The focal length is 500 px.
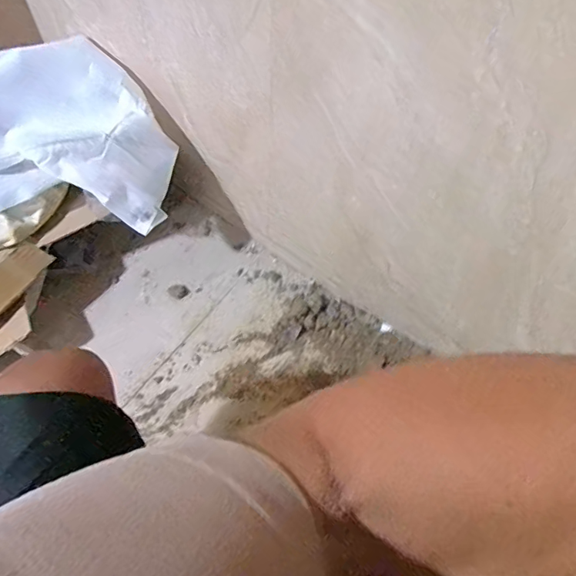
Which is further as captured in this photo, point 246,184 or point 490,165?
point 246,184

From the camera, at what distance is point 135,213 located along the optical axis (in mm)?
743

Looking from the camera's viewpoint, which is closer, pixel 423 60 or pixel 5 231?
pixel 423 60

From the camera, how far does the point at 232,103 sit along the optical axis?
0.747 m

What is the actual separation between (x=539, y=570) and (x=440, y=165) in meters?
0.446

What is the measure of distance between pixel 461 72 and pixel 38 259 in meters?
0.641

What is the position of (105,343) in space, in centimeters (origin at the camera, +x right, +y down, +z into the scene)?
(-31.6, 9.5, 86.3)

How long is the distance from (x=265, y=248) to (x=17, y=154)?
44.2 centimetres

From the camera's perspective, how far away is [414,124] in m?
0.535

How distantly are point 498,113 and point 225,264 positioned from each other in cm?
57.8

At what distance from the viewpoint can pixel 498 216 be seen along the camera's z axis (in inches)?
21.93

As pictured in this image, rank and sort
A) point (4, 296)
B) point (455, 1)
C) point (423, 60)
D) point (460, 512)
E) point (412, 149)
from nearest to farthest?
point (460, 512), point (455, 1), point (423, 60), point (412, 149), point (4, 296)

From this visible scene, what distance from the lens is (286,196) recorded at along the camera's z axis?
0.836m

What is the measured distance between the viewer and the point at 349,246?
80.4 cm

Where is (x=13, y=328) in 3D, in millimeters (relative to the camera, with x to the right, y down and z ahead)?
(-431, 63, 773)

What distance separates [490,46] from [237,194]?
0.556 metres

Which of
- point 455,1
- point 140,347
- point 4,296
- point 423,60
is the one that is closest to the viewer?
point 455,1

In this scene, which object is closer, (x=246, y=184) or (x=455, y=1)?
(x=455, y=1)

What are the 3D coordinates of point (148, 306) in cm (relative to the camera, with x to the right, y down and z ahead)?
(-25.0, 3.3, 88.8)

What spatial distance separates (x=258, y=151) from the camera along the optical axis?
80.2cm

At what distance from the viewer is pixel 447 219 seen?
0.611m

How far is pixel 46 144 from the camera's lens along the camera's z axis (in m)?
0.713

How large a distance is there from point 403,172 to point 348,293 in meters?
0.319
